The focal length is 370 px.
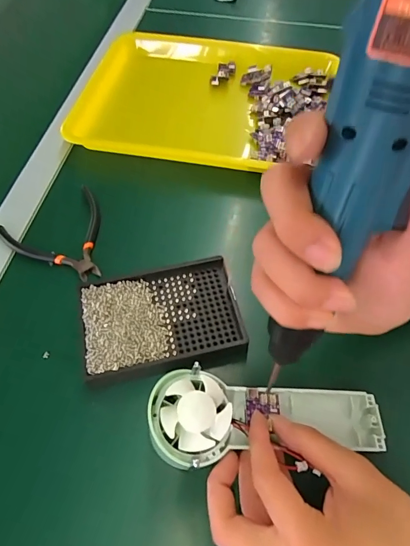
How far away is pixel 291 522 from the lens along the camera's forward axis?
0.208 m

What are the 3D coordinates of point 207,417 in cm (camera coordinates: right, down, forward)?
(0.2, 9.7, 25.5)

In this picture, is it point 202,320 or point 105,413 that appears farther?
point 105,413

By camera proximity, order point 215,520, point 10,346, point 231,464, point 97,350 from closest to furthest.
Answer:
point 215,520 < point 231,464 < point 97,350 < point 10,346

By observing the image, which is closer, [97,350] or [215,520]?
[215,520]

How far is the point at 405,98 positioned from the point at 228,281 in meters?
0.234

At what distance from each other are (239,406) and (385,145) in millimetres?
218

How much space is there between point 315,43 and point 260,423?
629mm

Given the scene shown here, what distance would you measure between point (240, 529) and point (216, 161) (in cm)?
34.3

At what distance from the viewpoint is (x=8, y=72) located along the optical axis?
864mm

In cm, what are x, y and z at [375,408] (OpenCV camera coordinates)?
(13.3, 10.6, 29.4)

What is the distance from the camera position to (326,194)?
0.502ft

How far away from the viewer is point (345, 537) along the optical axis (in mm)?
201

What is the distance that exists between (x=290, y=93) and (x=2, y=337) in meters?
0.494

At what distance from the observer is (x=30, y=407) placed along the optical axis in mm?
498

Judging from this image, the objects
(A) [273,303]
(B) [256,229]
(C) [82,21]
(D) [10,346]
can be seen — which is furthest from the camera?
(C) [82,21]

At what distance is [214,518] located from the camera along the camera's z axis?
234 millimetres

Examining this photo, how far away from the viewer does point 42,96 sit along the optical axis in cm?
93.6

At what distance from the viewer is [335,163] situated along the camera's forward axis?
14.5 centimetres

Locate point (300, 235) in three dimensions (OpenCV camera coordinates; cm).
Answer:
(4.0, -1.6, 15.6)

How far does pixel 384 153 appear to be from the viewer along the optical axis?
0.135 m

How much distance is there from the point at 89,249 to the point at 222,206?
160 millimetres

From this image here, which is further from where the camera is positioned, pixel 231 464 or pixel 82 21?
pixel 82 21
